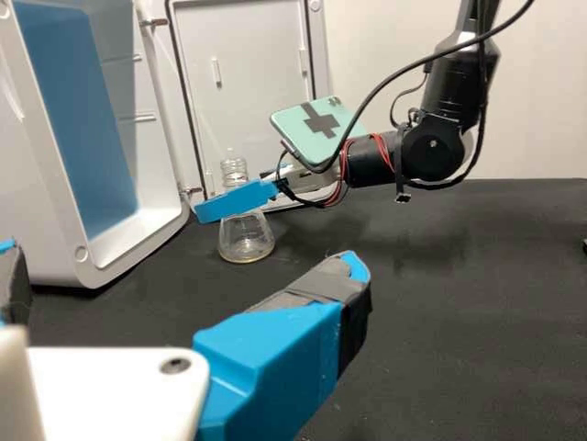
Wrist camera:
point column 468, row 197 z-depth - 696mm
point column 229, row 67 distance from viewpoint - 658mm
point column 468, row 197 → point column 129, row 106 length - 575mm
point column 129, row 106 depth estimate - 660mm
